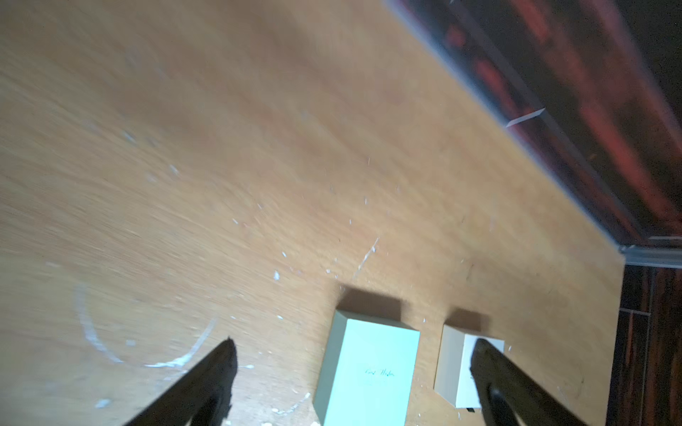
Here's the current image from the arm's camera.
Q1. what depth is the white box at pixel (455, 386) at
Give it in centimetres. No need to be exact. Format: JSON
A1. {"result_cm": 29}

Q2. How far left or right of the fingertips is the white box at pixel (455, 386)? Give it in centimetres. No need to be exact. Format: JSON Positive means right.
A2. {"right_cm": 13}

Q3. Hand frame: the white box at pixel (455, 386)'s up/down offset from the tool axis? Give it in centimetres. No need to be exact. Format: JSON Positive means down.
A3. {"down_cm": 22}

